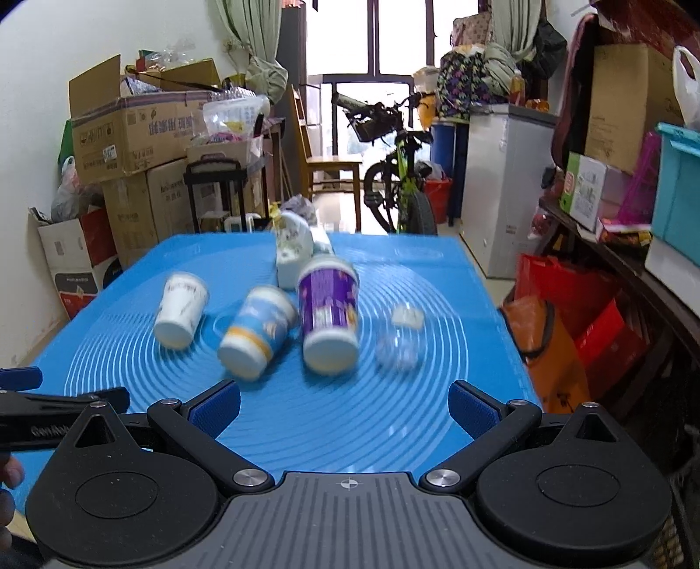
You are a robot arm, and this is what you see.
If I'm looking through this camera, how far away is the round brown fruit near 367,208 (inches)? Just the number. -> Not in this picture.
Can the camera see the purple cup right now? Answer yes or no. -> Yes.
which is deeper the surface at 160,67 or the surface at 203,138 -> surface at 160,67
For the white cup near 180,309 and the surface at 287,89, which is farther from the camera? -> surface at 287,89
